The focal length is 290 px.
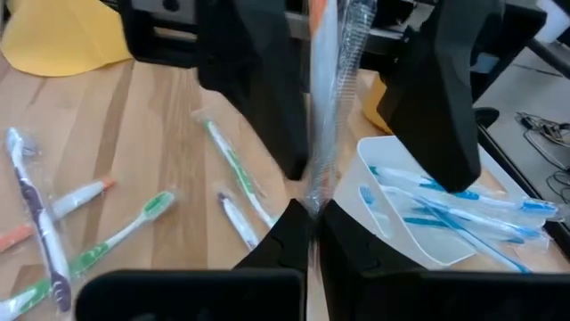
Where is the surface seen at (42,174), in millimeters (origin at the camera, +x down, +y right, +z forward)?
(11, -218, 258)

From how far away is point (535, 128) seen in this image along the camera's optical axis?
2852mm

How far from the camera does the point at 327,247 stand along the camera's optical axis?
0.272ft

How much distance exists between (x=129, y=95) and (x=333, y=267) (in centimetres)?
35.6

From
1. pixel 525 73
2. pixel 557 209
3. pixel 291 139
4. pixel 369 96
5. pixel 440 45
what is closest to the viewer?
pixel 291 139

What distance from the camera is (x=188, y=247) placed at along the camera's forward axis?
0.841 feet

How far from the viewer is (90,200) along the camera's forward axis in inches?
10.08

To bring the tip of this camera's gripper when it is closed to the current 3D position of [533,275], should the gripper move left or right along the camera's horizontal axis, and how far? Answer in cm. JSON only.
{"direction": "right", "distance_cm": 2.0}

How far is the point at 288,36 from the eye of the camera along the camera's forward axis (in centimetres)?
9.0

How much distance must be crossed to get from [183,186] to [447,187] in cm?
25.6

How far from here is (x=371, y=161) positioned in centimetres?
32.8

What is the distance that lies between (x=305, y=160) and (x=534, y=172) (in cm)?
299.1

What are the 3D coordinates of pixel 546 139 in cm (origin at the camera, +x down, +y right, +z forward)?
(-21.4, 250.6, 275.2)

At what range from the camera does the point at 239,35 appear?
3.70 inches

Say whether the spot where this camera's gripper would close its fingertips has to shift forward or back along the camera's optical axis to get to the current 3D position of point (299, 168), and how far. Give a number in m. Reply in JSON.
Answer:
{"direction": "back", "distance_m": 0.034}

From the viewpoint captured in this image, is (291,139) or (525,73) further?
(525,73)

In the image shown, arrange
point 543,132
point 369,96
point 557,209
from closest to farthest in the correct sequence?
point 557,209 → point 369,96 → point 543,132

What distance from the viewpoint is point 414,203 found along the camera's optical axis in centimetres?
32.0

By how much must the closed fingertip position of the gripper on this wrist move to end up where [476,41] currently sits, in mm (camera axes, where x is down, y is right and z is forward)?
(-67, 66, 6)

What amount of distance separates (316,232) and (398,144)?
10.56 inches

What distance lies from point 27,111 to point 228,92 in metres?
0.30

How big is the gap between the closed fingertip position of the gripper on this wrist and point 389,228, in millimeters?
174

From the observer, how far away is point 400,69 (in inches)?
5.01

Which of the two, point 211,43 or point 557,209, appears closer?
point 211,43

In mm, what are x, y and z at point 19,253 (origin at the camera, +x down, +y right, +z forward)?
(69, -199, 215)

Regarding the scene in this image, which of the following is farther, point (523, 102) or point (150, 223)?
point (523, 102)
